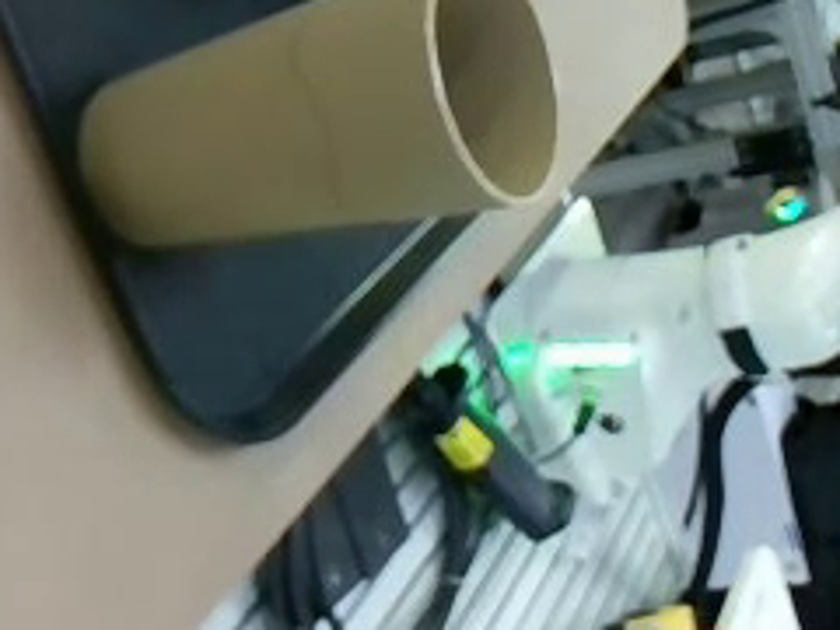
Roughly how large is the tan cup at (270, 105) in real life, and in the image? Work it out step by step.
Actual size ≈ 16.5 cm
Edges: (80, 133), (551, 65)
Size in pixels = √((551 - 80)² + (133 - 65)²) = 476 px
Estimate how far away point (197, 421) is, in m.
0.445
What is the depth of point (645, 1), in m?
0.986
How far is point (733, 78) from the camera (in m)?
2.172
